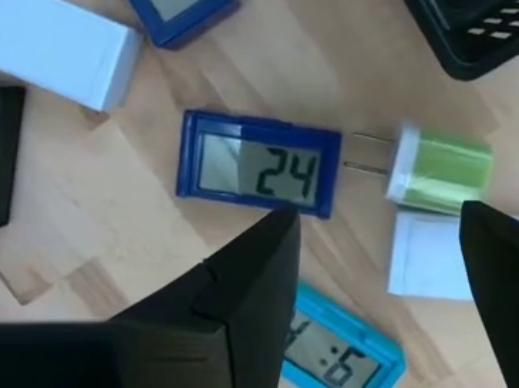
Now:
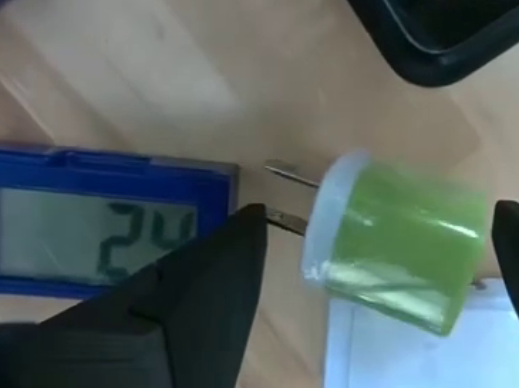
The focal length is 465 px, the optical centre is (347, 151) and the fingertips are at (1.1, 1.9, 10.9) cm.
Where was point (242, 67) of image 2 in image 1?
[348, 69]
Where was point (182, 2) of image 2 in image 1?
[315, 28]
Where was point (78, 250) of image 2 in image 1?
[246, 176]
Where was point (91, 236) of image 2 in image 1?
[254, 168]
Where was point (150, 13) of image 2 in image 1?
[295, 35]
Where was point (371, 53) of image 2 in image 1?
[429, 62]
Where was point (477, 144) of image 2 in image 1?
[497, 125]
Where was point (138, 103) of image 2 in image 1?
[284, 90]
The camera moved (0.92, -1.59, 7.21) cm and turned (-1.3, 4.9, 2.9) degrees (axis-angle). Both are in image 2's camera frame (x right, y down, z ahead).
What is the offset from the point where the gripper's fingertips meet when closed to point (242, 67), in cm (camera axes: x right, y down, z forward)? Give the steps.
Match in image 1: (348, 69)
Lens distortion: small
Without the rotation = (348, 69) rotated by (1.3, -4.9, -2.9) degrees = (304, 59)
Parallax in x = 304 - 242 = 62 px
Pixels from centre = 304 - 347 = -43 px
Depth = (focal length * move right - pixels from centre * move ahead) / parallax = (465 * 0.92 - (-43) * 7.21) / 62 = (427.8 - (-310.03)) / 62 = 737.83 / 62 = 11.9 cm
Right of the camera = (x - centre x) * depth / focal length = (242 - 347) * 11.9 / 465 = -2.7 cm
Down from the camera = (y - centre y) * depth / focal length = (67 - 151) * 11.9 / 465 = -2.1 cm
From the fingertips = (right, down, depth) - fingertips = (-2.7, -2.1, 11.9) - (1.1, 1.9, 10.9) = (-3.8, -4.0, 1.0) cm
Would the fingertips close on that exact spot? no
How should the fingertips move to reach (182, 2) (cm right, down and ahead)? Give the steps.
Match in image 1: (315, 28)
Lens distortion: small
Without the rotation = (315, 28) rotated by (1.3, -4.9, -2.9) degrees = (268, 18)
Parallax in x = 268 - 182 = 86 px
Pixels from centre = 268 - 347 = -79 px
Depth = (focal length * move right - pixels from centre * move ahead) / parallax = (465 * 0.92 - (-79) * 7.21) / 86 = (427.8 - (-569.59)) / 86 = 997.39 / 86 = 11.6 cm
Right of the camera = (x - centre x) * depth / focal length = (182 - 347) * 11.6 / 465 = -4.1 cm
Down from the camera = (y - centre y) * depth / focal length = (2 - 151) * 11.6 / 465 = -3.7 cm
From the fingertips = (right, down, depth) - fingertips = (-4.1, -3.7, 11.6) - (1.1, 1.9, 10.9) = (-5.2, -5.6, 0.7) cm
Would the fingertips close on that exact spot? no
